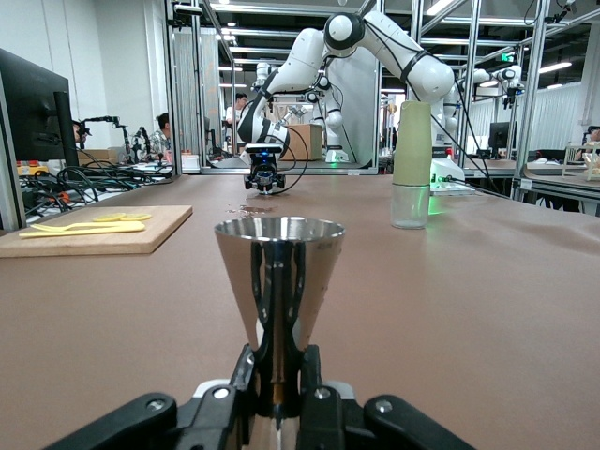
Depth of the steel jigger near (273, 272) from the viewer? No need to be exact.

approximately 0.11 metres

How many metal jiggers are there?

One.

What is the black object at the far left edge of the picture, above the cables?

It is a computer monitor.

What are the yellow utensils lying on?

They are lying on a wooden board.

